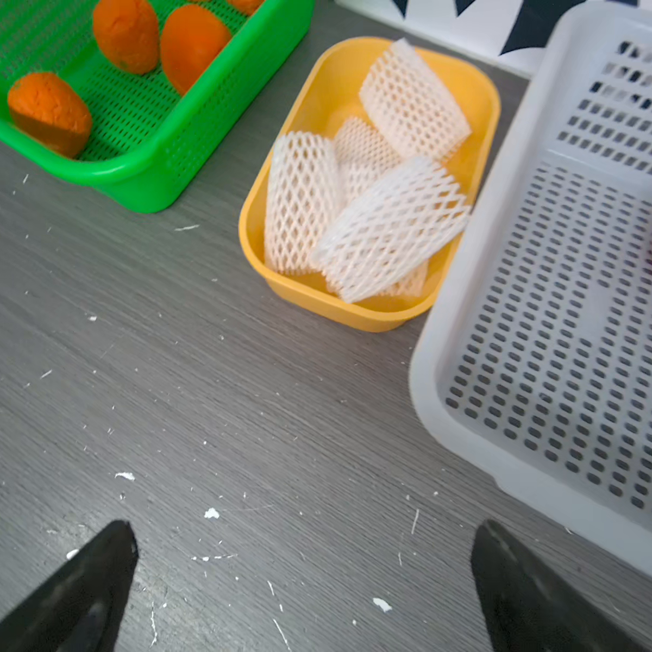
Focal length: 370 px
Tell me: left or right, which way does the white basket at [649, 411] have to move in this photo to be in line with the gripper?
left
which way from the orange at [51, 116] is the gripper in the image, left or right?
right
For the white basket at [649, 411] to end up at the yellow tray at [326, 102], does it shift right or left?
left
